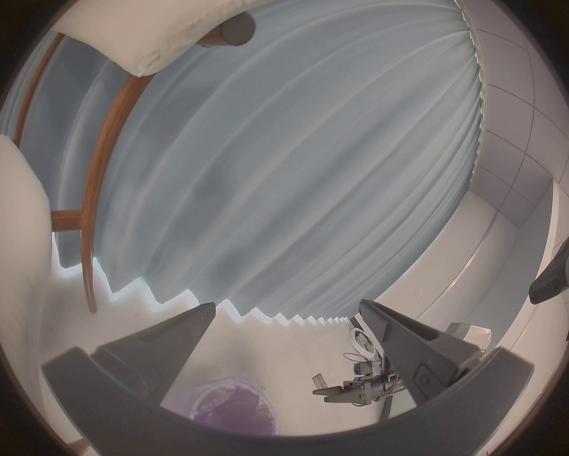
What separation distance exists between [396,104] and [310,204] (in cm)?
47.8

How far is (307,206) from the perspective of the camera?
0.460m

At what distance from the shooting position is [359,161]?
42.1 centimetres

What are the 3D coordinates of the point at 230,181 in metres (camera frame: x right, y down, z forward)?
(-0.124, -0.109, 0.337)

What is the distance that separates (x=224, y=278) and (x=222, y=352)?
0.343 meters

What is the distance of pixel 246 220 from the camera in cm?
45.8

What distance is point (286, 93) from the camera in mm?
283

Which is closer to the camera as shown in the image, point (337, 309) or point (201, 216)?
point (201, 216)

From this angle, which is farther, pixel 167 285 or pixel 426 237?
pixel 426 237

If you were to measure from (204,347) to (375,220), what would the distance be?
942 millimetres

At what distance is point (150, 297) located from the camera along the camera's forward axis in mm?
445

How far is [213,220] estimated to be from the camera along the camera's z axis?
349 millimetres

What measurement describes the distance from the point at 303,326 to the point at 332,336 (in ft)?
1.542

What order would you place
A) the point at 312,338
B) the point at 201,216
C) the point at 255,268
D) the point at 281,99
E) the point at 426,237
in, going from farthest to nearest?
the point at 426,237 → the point at 312,338 → the point at 255,268 → the point at 201,216 → the point at 281,99

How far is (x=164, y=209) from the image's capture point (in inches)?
12.47

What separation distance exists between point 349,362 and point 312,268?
1.201 metres

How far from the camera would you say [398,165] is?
1.764ft

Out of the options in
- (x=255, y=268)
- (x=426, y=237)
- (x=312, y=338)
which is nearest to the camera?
(x=255, y=268)

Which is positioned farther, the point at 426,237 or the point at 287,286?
the point at 426,237

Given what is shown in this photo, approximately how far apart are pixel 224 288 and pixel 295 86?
2.176 ft

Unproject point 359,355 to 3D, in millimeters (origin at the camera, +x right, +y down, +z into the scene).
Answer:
(843, 1422, 1314)

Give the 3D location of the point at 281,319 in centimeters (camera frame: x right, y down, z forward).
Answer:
(-1.9, 62.6, 97.1)

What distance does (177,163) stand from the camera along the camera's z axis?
9.93 inches
